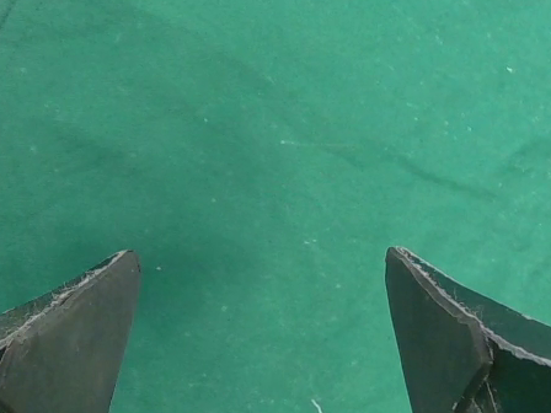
Please tell me the depth of the surface at [48, 111] as seen from the camera. I need it in centimeters. Format: JSON
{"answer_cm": 18.3}
Find the distance between the surface at [14, 95] and the camera. I need it in centimeters. Format: JSON
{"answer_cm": 17.8}
Distance from the surface at [99, 304] to the surface at [241, 237] (centimeters)? Format: JSON
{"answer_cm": 10.1}
distance from the surface at [301, 306] to the surface at [514, 377] (centimeters)? Format: JSON
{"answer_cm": 16.0}
Give me the depth of the surface at [0, 282]. I need it in centimeters. Format: JSON
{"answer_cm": 18.0}
What's the camera's distance to the surface at [241, 237] (centimeters)? Format: JSON
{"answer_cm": 21.4}
